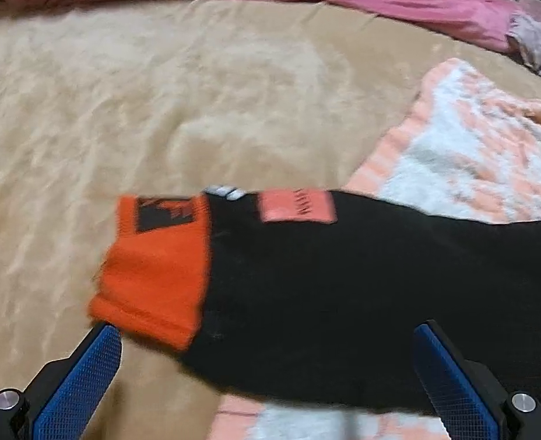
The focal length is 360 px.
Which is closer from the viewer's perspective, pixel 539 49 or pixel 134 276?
pixel 134 276

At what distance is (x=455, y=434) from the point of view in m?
0.07

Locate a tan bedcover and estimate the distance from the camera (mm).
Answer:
(31, 148), 209 mm

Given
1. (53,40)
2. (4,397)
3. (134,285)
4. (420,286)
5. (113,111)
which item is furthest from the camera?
(53,40)

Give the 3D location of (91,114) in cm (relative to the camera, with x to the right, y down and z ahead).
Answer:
(-13.6, -8.2, 24.3)

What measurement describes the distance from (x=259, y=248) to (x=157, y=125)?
131mm

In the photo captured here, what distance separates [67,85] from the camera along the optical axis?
26.4cm

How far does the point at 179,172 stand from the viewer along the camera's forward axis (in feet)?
0.72

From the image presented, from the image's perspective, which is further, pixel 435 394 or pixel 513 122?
pixel 513 122

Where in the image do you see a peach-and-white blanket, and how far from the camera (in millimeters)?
(469, 148), 310 millimeters

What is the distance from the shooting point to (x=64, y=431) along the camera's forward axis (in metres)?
0.07

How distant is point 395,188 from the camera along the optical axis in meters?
0.25

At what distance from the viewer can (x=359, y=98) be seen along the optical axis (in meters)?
0.32

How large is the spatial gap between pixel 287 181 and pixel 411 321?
0.384 feet

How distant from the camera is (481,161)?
11.50 inches

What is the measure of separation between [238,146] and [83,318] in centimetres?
15.5

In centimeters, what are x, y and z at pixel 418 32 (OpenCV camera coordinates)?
(28.4, -35.8, 57.9)

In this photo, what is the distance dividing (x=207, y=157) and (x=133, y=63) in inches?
6.11

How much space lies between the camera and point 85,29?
343mm

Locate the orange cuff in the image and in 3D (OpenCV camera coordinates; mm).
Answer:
[154,282], at (-51, 27, 150)
